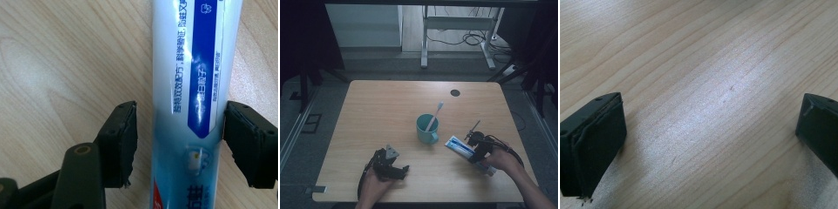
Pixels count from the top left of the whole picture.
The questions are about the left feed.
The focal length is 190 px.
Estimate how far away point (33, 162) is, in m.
0.131
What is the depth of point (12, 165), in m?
0.132
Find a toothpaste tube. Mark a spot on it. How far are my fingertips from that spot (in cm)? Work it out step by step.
Where the fingertips would meet: pixel (179, 115), depth ~ 11.2 cm
Toothpaste tube: pixel (189, 87), depth ~ 7.8 cm
Ahead = object depth - fingertip depth = 7.8 - 11.2 = -3.4 cm
Right of the fingertips ~ 0.1 cm
Down from the fingertips ~ -1.3 cm
Straight-line distance = sqrt(ahead**2 + right**2 + down**2) = sqrt((-3.4)**2 + 0.1**2 + (-1.3)**2) = 3.6 cm
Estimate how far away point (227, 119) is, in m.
0.089
